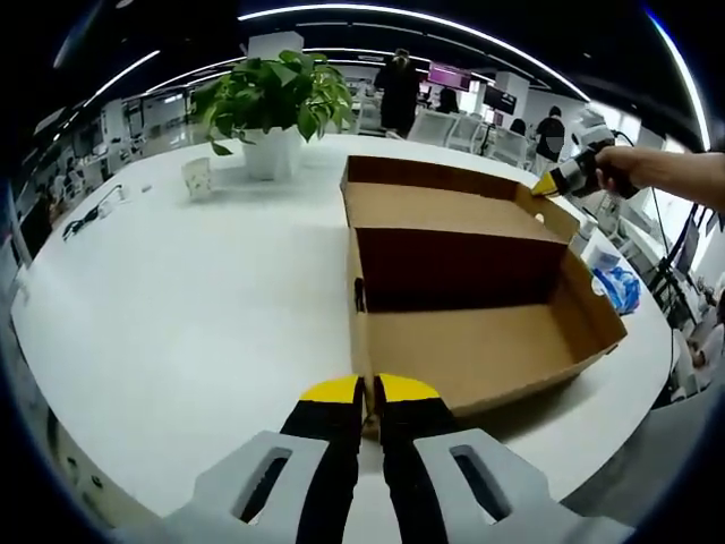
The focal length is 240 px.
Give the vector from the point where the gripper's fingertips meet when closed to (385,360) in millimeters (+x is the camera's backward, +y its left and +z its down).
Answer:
(-65, -15, 26)

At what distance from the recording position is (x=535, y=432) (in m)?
0.152

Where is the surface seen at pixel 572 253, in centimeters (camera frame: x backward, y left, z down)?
(-21.6, -24.7, -2.0)

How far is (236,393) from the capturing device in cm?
16.4

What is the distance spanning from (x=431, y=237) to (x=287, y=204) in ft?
0.990

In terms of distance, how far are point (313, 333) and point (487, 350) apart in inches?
6.68

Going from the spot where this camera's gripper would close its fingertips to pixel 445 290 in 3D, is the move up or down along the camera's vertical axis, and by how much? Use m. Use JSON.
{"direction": "up", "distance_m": 0.028}

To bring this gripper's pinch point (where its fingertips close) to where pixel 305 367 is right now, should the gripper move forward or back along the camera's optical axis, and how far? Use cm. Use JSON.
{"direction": "forward", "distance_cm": 7.1}

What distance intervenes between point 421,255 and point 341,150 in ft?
2.107

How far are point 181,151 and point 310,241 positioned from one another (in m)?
1.069

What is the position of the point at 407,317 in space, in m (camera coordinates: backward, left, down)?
(-0.224, -0.034, 0.046)

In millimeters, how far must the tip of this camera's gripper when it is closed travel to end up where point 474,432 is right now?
74

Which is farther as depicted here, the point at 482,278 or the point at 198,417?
the point at 482,278

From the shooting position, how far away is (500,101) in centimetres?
262.9

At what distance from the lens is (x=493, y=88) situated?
8.239ft

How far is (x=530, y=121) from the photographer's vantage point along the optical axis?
14.305 feet

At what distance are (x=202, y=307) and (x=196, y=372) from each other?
81mm

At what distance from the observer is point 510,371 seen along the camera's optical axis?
183mm

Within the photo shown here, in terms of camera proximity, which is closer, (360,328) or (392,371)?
(360,328)

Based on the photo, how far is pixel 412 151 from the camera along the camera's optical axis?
0.814 m

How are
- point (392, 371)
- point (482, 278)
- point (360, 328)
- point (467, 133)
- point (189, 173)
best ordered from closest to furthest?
point (360, 328) < point (392, 371) < point (482, 278) < point (189, 173) < point (467, 133)

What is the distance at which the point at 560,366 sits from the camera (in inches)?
7.14

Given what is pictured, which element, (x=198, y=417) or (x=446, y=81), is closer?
(x=198, y=417)

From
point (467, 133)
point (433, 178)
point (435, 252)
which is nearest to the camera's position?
point (435, 252)

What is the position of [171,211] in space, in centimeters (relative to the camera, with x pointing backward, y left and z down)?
(-36.8, 42.7, -12.4)

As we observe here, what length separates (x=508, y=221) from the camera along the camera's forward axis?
0.281 meters

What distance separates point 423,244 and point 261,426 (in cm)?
20.9
